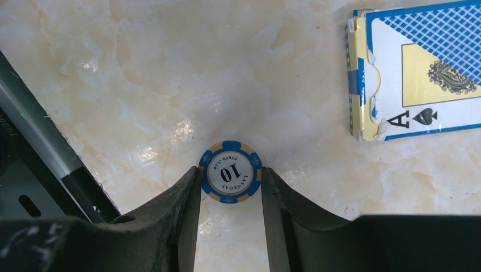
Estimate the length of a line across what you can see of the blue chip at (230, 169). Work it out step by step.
Actual size: about 3.9 cm
Edges: (230, 140), (230, 203)
Size in pixels = 203 - 140 = 63 px
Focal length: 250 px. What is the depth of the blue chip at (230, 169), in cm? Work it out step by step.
Distance = focal length * actual size / size in pixels = 250 * 3.9 / 63 = 15.5 cm
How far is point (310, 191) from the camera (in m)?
0.15
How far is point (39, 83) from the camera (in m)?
0.14
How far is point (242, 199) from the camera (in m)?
0.15
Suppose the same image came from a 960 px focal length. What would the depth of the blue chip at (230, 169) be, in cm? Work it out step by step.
Distance = focal length * actual size / size in pixels = 960 * 3.9 / 63 = 59.4 cm
